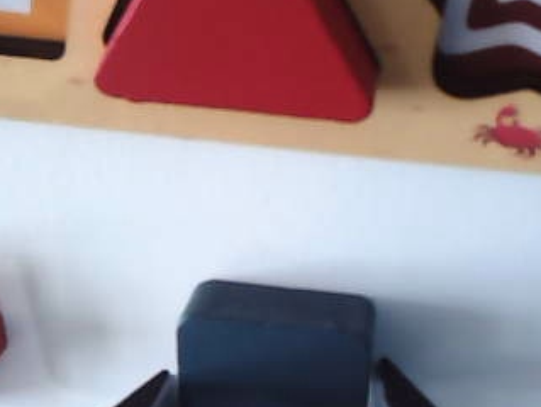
**distance from camera to the cube at pixel column 273, row 377? Answer in meters. Round it. Just the number.**
0.12

**Which is nearer to the camera, would you say: pixel column 102, row 85 or pixel column 60, row 192?**
pixel column 102, row 85

**Please tell me the depth of pixel column 496, row 182 as seen from the camera. Answer in meters. Round it. Just the number.**
0.12

**camera to pixel column 224, row 70 distance pls
Answer in meters. Round it. Just the number.**
0.10

**If I'm looking through this camera, how far away is pixel column 460, row 275? Answer in meters. Round it. Just the number.**
0.13

**checking depth order, pixel column 304, row 2 or pixel column 111, row 251 nearer the camera?**
pixel column 304, row 2

**need distance pixel column 496, row 182 to the cube at pixel column 273, row 377
Answer in meters. Round it. Just the number.**
0.05

